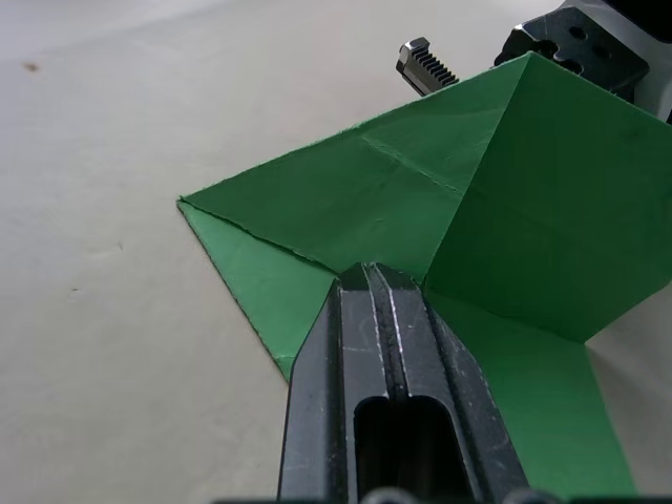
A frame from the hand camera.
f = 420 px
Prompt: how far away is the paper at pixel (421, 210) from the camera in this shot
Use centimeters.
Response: 10.9 cm.

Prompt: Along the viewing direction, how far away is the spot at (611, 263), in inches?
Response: 4.4 in.

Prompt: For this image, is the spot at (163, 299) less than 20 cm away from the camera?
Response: Yes.

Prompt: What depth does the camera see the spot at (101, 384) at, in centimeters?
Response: 8.9 cm.

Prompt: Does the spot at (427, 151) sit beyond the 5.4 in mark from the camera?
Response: No.

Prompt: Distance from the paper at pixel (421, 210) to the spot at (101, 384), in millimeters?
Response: 86 mm.

